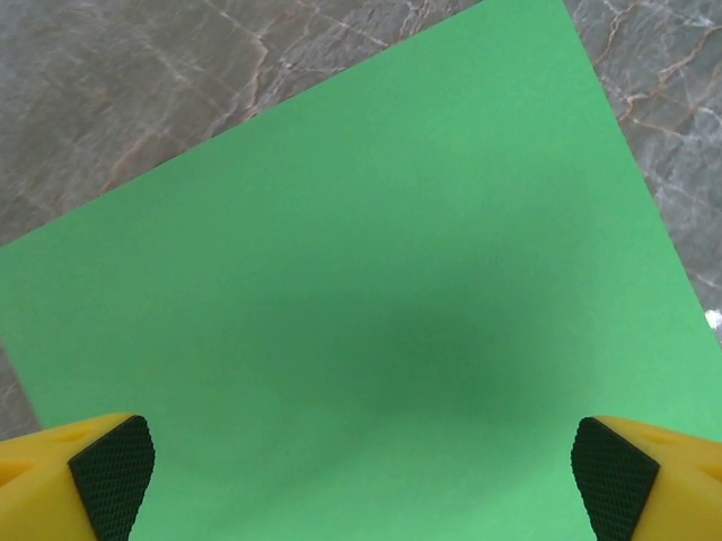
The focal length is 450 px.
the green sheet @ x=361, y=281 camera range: 12.6 cm
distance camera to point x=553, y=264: 12.1 cm
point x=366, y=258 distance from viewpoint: 12.5 cm
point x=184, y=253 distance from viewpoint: 12.9 cm
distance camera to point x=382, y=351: 12.6 cm
